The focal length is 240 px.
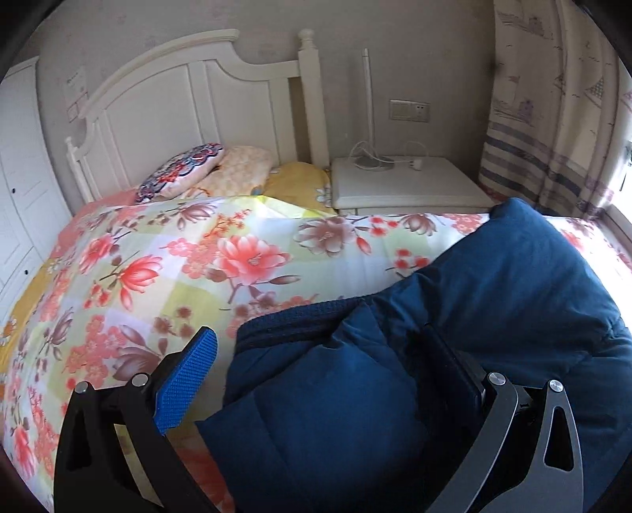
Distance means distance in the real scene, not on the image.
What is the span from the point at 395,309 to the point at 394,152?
945 millimetres

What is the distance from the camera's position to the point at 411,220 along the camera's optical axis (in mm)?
305

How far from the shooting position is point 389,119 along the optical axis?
81.8 cm

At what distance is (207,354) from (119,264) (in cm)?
20.9

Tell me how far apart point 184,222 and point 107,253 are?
0.115 metres

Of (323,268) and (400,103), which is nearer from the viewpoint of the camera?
(323,268)

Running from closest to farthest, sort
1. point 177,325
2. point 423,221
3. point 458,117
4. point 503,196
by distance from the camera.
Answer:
point 177,325, point 423,221, point 503,196, point 458,117

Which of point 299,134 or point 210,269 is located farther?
point 299,134

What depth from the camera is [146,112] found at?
0.749m

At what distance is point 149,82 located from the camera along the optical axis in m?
0.653

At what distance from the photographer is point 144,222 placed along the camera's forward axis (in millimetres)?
270

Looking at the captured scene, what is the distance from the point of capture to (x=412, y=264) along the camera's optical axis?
248mm

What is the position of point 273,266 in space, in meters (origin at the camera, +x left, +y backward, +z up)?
(0.048, -0.265, -0.006)

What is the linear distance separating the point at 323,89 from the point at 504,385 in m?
0.975

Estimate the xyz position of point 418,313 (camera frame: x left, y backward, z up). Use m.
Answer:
(-0.059, -0.132, -0.031)

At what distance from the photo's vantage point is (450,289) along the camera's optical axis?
13.2 cm

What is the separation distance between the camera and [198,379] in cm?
8.7
